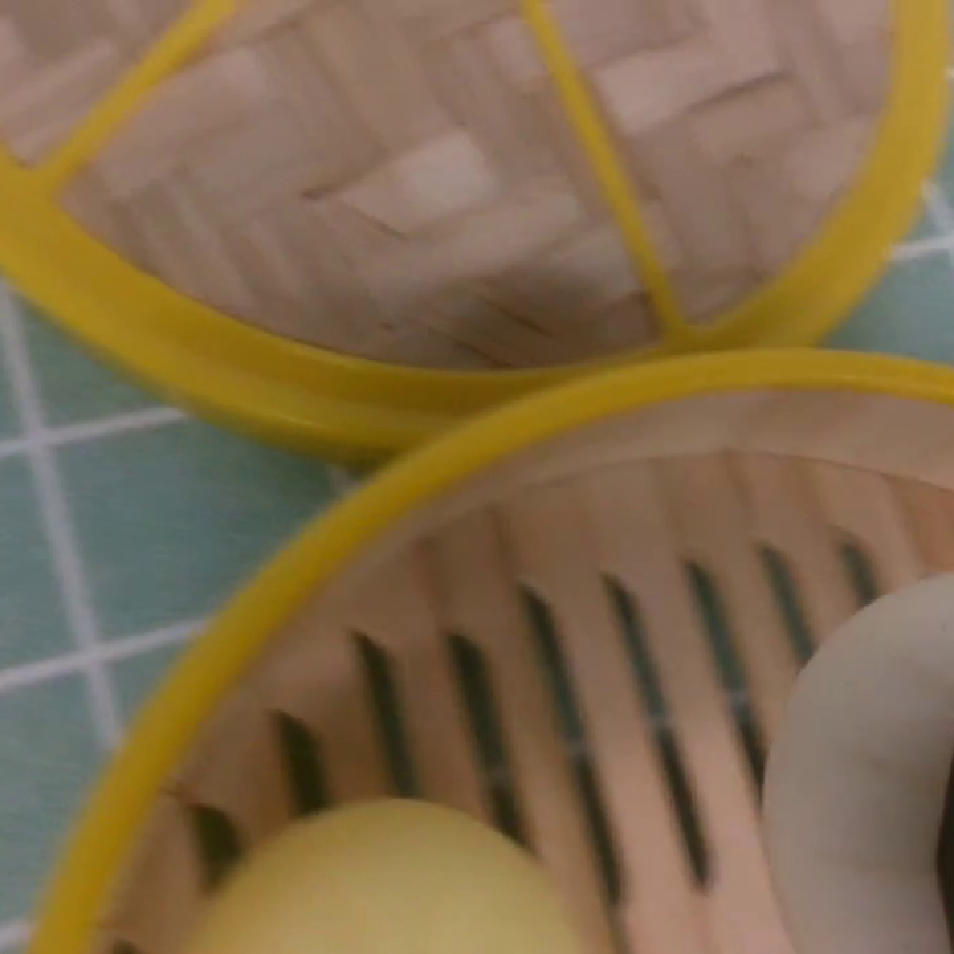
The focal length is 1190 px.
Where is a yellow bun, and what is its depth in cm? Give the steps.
Location: (387, 879)
Edge pixels: (232, 877), (546, 877)
Size in the image = 546 - 232 = 314 px
Physical size ≈ 4.0 cm
Depth = focal length * physical size / size in the image = 1190 * 4.0 / 314 = 15.2 cm
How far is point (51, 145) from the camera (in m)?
0.212
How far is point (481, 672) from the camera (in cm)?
19.8
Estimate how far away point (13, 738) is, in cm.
20.0
